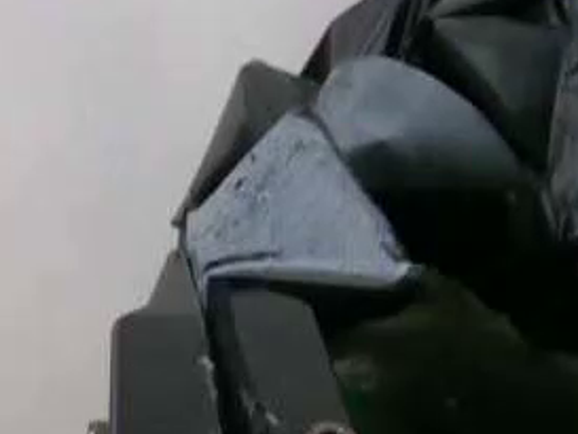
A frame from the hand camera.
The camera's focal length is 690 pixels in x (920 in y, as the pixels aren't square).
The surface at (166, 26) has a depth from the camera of 530 mm.
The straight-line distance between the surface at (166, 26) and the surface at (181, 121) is 56 mm.
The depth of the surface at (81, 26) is 553 mm.
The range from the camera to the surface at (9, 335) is 589 mm.
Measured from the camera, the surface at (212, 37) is 519 mm away.
